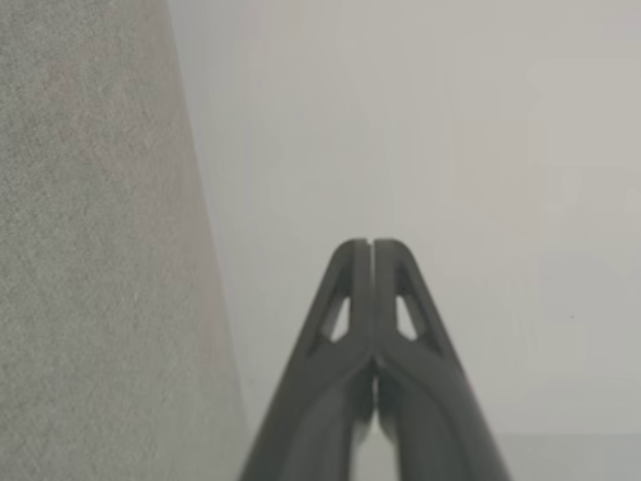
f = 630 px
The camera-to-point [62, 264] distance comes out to two hundred fifty-eight millimetres.
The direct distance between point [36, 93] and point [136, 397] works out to one hundred sixty-three millimetres.
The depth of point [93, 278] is two hundred eighty-three millimetres.
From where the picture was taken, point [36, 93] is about two hundred thirty-five millimetres away.
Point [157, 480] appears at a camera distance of three hundred sixty-two millimetres.
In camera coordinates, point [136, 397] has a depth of three hundred thirty millimetres.
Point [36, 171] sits two hundred thirty-seven millimetres from the camera.
